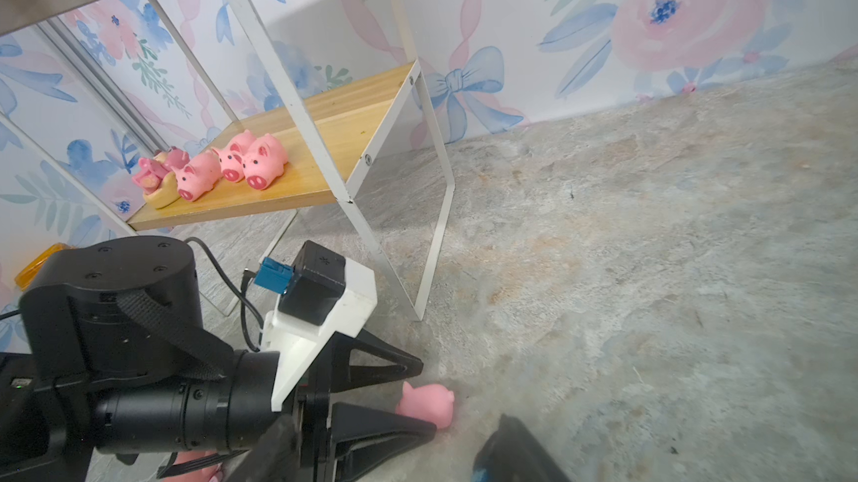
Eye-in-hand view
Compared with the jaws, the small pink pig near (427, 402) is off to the right.
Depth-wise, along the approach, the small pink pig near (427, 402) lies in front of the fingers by 11 cm.
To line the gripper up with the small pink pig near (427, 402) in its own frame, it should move 2 cm right and 12 cm down.
